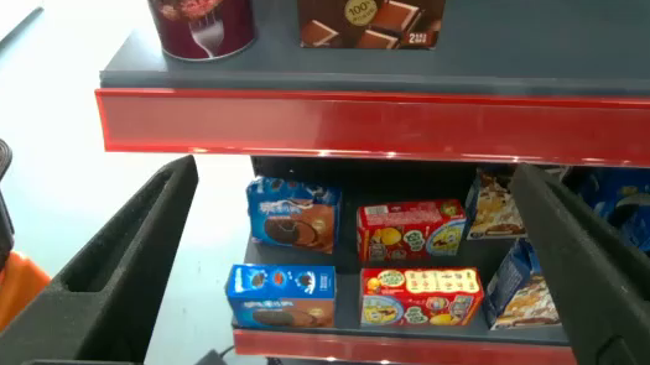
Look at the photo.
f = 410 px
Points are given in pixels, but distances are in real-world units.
Let me check the distance from the point at (89, 115) to the point at (310, 116). Reply in plain English.

176.2 cm

What is the distance between the point at (485, 260) and the point at (639, 53), measured point to point? Reply in plain English.

About 40.2 cm.

Give me the depth of the point at (437, 208). Reply in plain English.

About 57.4 cm.

Checking: how far is the point at (89, 115) from my camera right now? Reply in plain English.

About 168.7 cm.

